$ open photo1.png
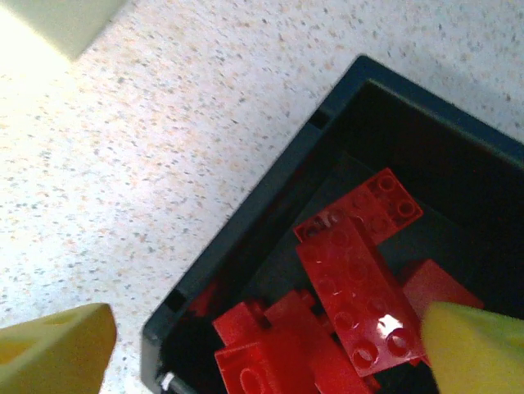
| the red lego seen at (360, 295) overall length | 6.2 cm |
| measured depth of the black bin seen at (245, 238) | 12.5 cm |
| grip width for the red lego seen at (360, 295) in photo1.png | 3.4 cm |
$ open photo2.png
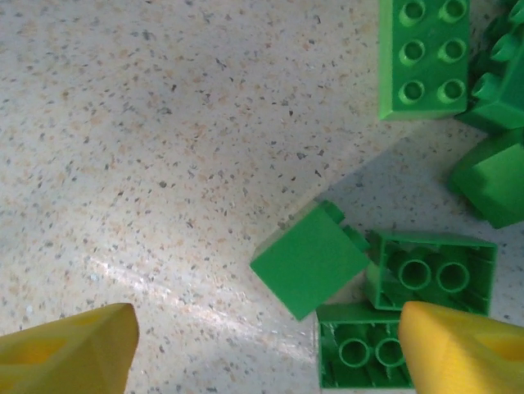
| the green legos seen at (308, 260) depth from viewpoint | 12.9 cm |
